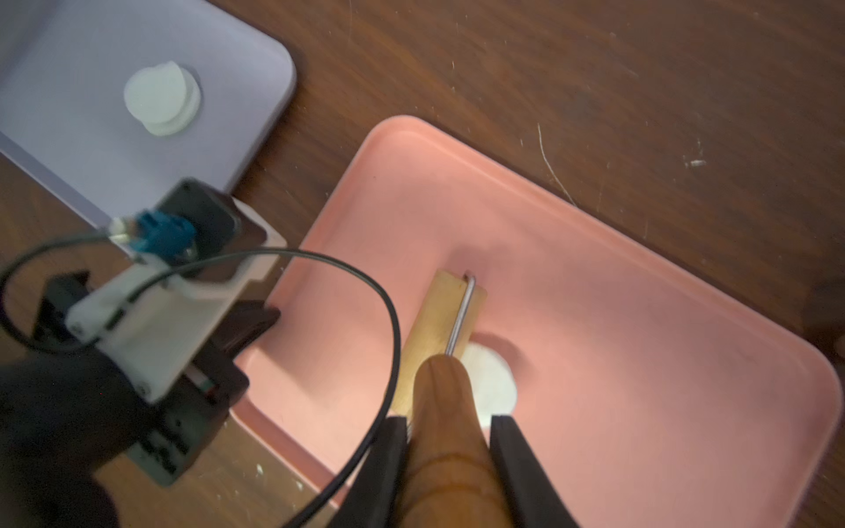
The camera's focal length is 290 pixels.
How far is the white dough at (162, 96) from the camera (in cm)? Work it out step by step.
True span ≈ 6.1 cm
Opposite edges: (139, 120), (188, 71)
Span in the image = sqrt((188 - 139)^2 + (120 - 71)^2) = 69 px
Distance from the camera = focal length * true span / span in the image = 290 * 6.1 / 69 = 25.6 cm
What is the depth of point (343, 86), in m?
0.270
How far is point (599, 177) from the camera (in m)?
0.246
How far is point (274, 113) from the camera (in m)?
0.259
